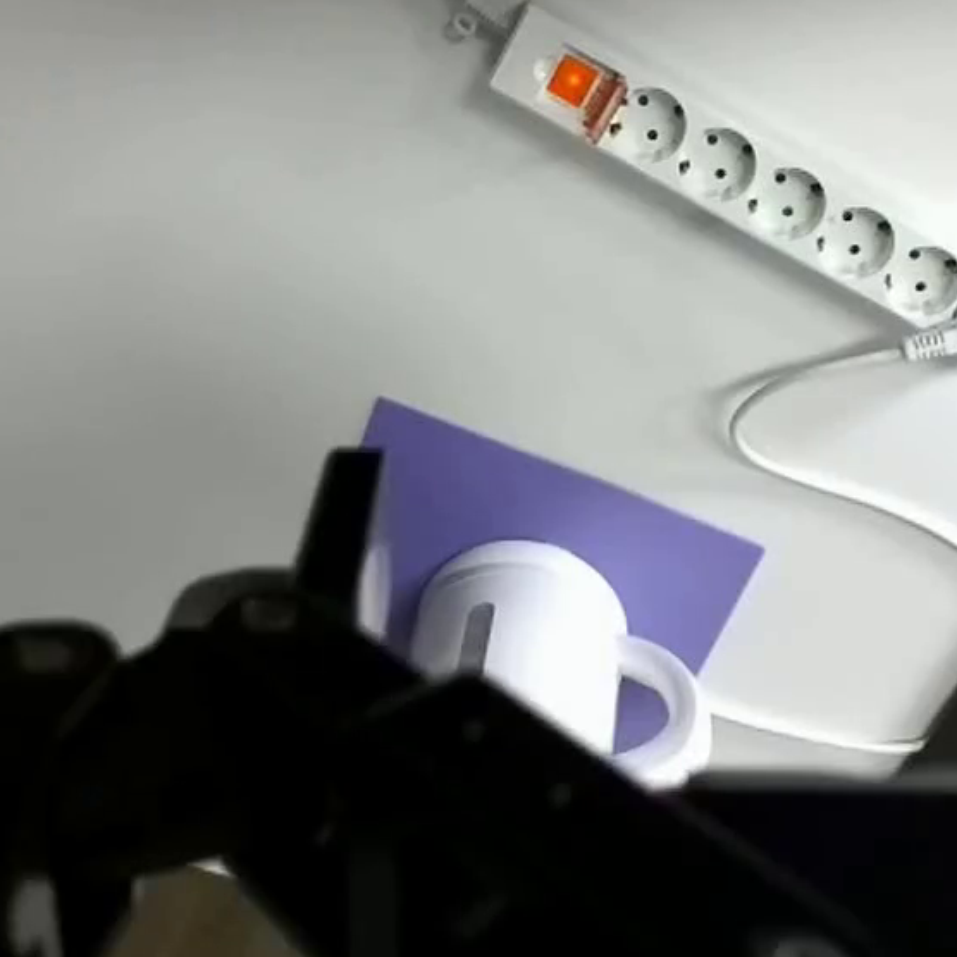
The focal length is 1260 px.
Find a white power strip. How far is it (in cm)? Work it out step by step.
Location: (821, 216)
Edges: (724, 221), (772, 135)
Apparent size = sqrt((772 - 724)^2 + (221 - 135)^2) = 98 px
Actual size: about 5.1 cm
Distance from the camera = focal length * actual size / apparent size = 1260 * 5.1 / 98 = 65.6 cm
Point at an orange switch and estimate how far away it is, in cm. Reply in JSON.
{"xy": [577, 74], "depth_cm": 65.9}
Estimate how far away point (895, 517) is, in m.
0.768
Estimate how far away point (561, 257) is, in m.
0.730
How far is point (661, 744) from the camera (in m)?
0.705
